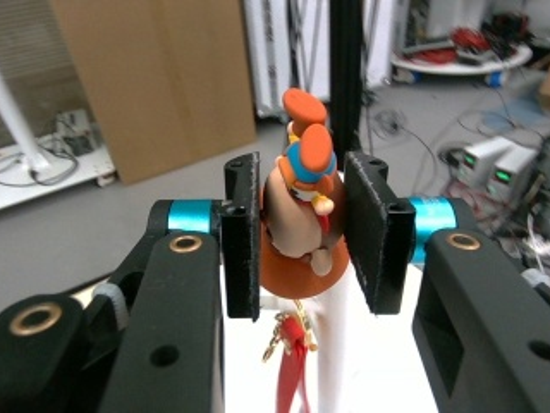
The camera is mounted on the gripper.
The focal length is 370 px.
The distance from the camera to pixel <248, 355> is 0.371 m.
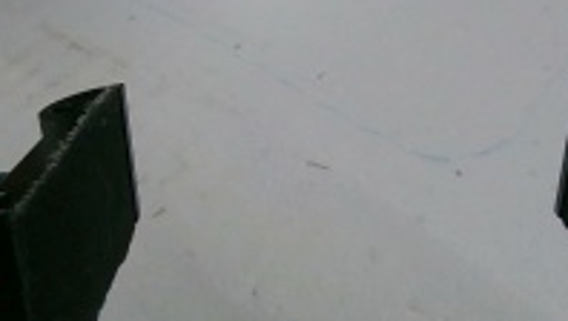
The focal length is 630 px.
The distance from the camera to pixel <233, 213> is 0.205 m.
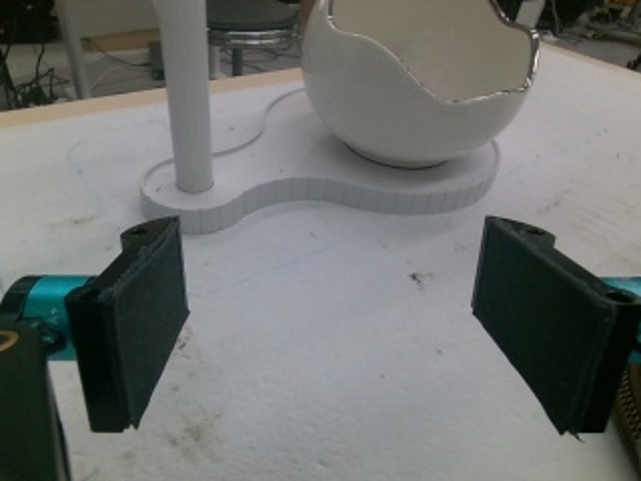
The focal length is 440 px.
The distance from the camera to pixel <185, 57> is 0.192 m.
